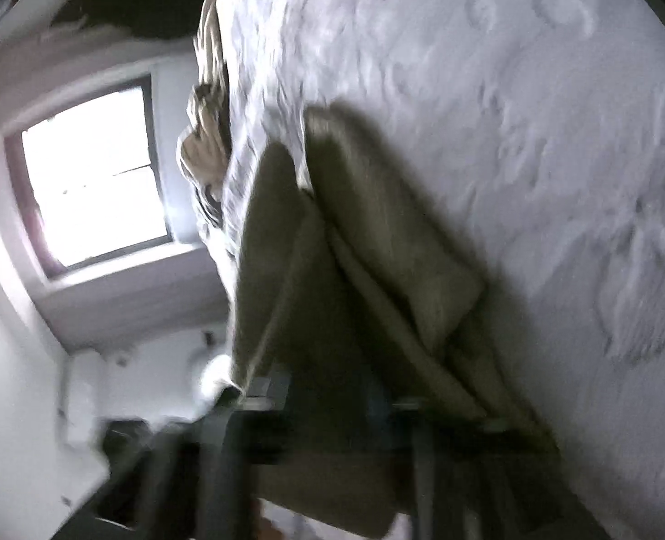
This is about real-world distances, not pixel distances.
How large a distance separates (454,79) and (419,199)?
0.048m

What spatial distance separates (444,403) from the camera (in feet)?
0.262

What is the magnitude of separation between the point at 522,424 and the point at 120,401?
250.4 centimetres

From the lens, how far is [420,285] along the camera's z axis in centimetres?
8.8

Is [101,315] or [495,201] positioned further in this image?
[101,315]

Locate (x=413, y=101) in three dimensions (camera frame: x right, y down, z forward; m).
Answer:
(0.032, -0.066, 0.092)

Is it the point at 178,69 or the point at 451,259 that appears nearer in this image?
the point at 451,259

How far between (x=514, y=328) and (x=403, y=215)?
0.055m

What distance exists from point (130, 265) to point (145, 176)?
608 millimetres

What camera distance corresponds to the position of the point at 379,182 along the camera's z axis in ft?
0.348

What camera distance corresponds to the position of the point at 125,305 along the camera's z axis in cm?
165.2

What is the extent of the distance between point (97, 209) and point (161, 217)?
52.1 cm

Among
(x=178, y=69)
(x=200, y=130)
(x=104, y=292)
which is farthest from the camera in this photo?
(x=104, y=292)

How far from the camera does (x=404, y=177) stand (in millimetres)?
107

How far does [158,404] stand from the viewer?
1606mm

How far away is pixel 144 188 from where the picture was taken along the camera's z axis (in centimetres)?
151.7

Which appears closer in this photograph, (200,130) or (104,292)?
(200,130)

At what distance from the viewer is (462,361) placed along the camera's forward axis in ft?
0.284

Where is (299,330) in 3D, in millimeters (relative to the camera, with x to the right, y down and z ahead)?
(-13, 25, 113)

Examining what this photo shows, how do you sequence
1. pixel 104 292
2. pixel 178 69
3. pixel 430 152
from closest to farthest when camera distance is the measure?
pixel 430 152
pixel 178 69
pixel 104 292

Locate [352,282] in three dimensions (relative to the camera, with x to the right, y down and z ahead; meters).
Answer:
(0.008, 0.005, 0.119)

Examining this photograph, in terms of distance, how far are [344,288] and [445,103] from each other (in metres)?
0.087

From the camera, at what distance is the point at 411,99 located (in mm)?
92
